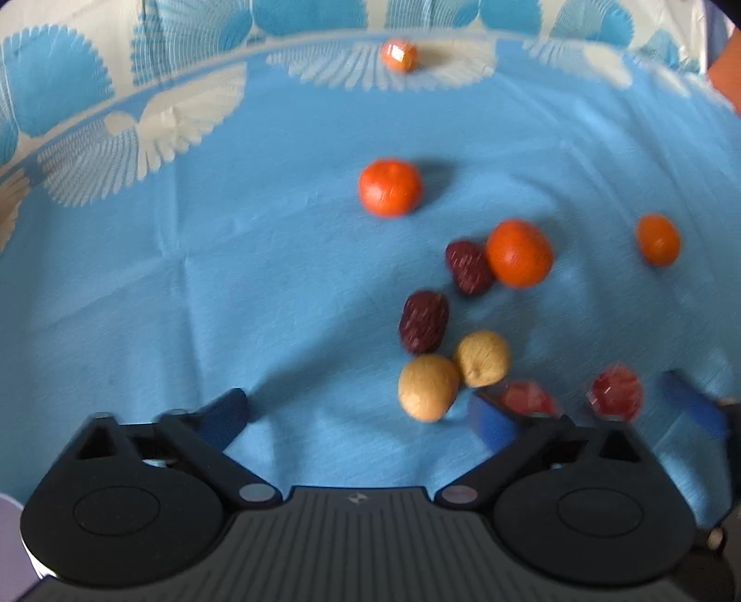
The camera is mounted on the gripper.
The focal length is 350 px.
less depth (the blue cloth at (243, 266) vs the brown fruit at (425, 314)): brown fruit
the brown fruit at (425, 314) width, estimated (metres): 0.02
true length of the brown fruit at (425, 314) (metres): 0.03
